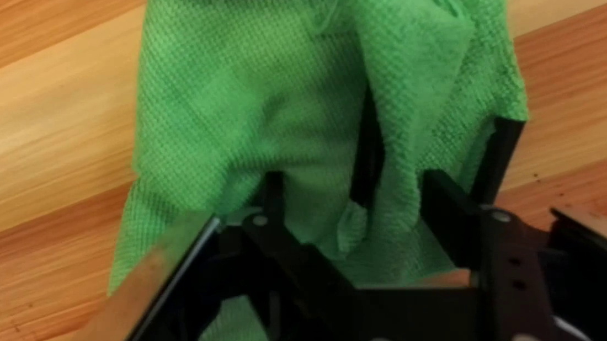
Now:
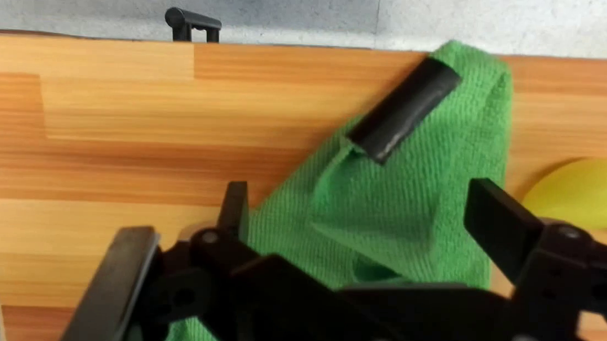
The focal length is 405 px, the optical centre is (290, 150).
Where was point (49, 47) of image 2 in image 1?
out of view
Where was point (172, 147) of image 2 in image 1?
out of view
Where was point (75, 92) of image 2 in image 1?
out of view
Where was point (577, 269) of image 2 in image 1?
on the gripper
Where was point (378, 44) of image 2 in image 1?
out of view
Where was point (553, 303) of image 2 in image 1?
on the gripper
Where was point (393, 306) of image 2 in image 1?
on the gripper
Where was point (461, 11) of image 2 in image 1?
out of view
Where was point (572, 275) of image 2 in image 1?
on the gripper
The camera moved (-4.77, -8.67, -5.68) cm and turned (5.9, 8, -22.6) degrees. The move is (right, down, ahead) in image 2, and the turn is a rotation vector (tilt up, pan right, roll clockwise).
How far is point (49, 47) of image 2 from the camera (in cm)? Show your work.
In image 1: out of view, so can't triangulate
Depth ≈ 18.2 cm
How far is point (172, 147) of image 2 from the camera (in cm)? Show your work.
In image 1: out of view, so can't triangulate
Depth ≈ 19.2 cm
